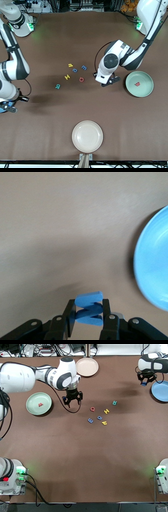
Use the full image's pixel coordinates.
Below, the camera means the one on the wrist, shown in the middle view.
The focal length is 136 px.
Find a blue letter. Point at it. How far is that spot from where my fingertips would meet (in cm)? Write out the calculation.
Where the fingertips would meet: pixel (88, 305), depth ≈ 16.4 cm
Blue letter: pixel (89, 309), depth ≈ 15.1 cm
Ahead = object depth - fingertip depth = 15.1 - 16.4 = -1.3 cm
Right of the fingertips ≈ 0.1 cm
Down from the fingertips ≈ -0.1 cm
Distance = sqrt(ahead^2 + right^2 + down^2) = sqrt((-1.3)^2 + 0.1^2 + (-0.1)^2) = 1.3 cm
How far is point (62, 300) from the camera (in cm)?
24.5
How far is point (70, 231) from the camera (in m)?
0.226
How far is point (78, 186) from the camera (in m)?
0.216
